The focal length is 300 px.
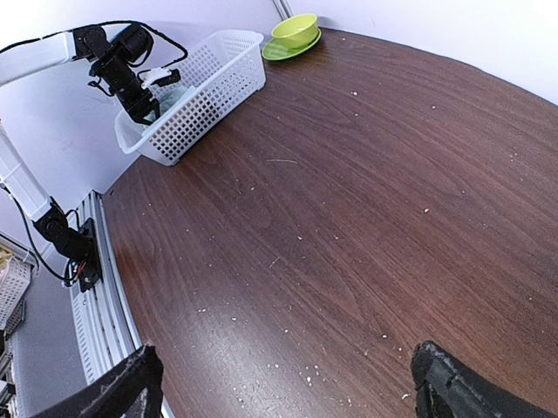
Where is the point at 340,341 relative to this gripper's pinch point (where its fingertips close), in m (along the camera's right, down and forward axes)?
(0.058, 0.087, 0.192)

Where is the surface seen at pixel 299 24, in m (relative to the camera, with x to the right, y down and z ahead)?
(0.039, -0.444, 0.626)

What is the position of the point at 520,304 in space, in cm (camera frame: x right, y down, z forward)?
(24.1, 9.9, 22.1)

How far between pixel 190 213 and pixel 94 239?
10.90 inches

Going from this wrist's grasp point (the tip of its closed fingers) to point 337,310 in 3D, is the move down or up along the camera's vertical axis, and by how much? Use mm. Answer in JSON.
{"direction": "down", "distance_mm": 57}

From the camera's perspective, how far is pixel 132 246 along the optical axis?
0.50 m

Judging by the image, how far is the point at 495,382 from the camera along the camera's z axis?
0.20 metres

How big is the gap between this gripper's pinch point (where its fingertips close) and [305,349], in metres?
0.23

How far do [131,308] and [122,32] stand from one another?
1.684 ft

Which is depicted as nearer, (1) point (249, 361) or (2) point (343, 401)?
(2) point (343, 401)

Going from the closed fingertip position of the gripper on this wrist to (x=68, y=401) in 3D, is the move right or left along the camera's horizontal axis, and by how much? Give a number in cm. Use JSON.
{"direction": "left", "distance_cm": 5.7}

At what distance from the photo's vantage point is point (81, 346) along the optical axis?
0.42m

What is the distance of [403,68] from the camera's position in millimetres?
459

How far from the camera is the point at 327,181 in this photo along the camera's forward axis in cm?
39.9

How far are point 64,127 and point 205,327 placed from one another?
59.7 centimetres

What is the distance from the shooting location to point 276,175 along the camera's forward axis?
44.3 cm

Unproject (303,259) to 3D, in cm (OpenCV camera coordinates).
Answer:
(2.5, 6.3, 35.3)

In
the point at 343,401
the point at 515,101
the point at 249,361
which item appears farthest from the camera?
the point at 515,101

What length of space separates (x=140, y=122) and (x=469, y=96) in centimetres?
61.5

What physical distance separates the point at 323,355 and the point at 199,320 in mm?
175

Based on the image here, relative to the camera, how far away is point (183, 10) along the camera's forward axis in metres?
0.58

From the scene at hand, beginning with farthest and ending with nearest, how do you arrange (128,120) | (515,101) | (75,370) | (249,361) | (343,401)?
(128,120) → (75,370) → (515,101) → (249,361) → (343,401)

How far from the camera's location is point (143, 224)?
519 millimetres

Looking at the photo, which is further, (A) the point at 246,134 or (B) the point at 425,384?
(A) the point at 246,134

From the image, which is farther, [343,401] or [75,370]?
[75,370]

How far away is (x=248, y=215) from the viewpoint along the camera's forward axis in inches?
16.71

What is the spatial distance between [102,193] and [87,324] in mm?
406
